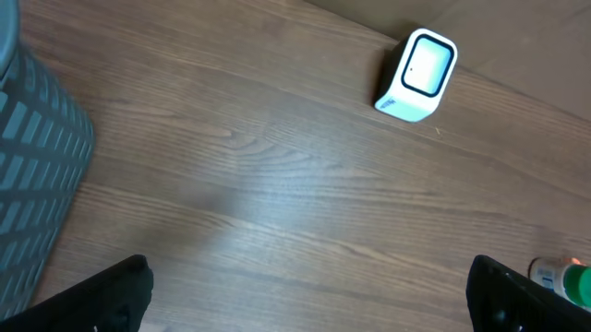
The dark grey ribbed bin located at x=38, y=184 — how far ahead of the fingertips along the approach axis?
(A) 6.1 in
(B) 1.4 in
(C) 3.8 in
(D) 2.3 in
Answer: (A) 6.1 in
Quick check: fingertips to the scanner located at x=417, y=76, along the approach axis, how far?
(A) 16.1 in
(B) 7.8 in
Answer: (A) 16.1 in
Could you work out how far sideways the hand has to go to line up with the dark grey ribbed bin located at x=38, y=184?
(A) right by 9.0 in
(B) left by 9.0 in
Answer: (B) left by 9.0 in
For alignment with the scanner located at x=417, y=76, what lateral step should the arm take?
(A) left by 7.3 in
(B) right by 7.3 in
Answer: (B) right by 7.3 in
